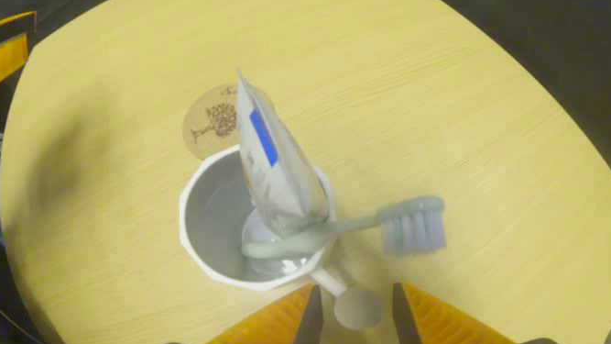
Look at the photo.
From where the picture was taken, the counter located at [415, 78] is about 280 millimeters away.
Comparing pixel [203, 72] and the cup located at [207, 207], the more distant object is pixel [203, 72].
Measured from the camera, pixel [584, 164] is 220 millimeters away.
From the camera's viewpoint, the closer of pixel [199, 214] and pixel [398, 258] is pixel [199, 214].
